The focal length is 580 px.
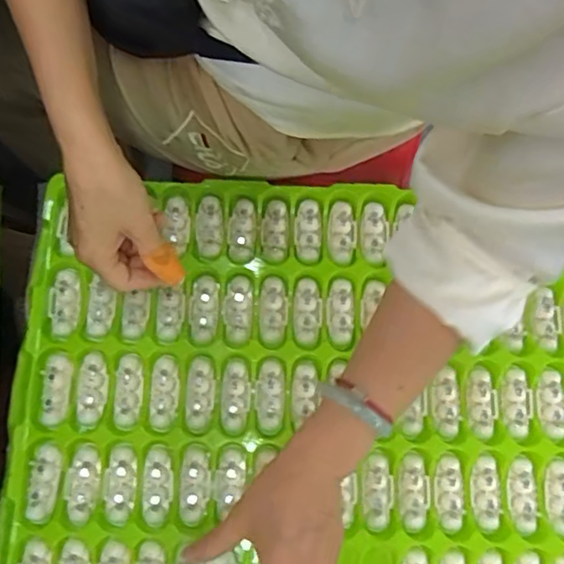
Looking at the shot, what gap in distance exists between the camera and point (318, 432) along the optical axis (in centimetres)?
40.9

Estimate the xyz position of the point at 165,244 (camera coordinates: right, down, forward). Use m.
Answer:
(-0.088, -0.028, 0.434)

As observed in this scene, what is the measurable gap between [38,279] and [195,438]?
19.8cm

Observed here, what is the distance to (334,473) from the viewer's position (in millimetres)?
406

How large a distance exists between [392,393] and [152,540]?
9.50 inches

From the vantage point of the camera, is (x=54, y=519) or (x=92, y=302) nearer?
(x=54, y=519)

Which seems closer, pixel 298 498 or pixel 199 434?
pixel 298 498

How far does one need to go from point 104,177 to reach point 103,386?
0.678 feet

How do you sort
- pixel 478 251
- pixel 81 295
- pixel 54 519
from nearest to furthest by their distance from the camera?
pixel 478 251 < pixel 54 519 < pixel 81 295

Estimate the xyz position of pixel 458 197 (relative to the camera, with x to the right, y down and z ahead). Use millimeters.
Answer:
(112, -53, 369)

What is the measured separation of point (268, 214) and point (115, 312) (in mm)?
167

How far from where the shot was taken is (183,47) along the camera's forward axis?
0.406 meters

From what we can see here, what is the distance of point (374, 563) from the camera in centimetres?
48.3

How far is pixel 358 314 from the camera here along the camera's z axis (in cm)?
52.8

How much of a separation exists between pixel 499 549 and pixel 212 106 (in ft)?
1.413

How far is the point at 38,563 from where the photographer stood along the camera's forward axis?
1.541 feet

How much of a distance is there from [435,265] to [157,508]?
0.306 m

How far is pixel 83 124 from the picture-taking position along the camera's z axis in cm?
37.5

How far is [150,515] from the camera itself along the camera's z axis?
48.5 cm

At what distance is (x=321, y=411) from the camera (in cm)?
41.4

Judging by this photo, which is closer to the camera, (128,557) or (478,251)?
(478,251)

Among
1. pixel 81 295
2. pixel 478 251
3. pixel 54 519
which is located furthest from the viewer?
pixel 81 295

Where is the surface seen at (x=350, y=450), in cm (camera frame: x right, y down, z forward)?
(4.8, 11.8, 40.8)
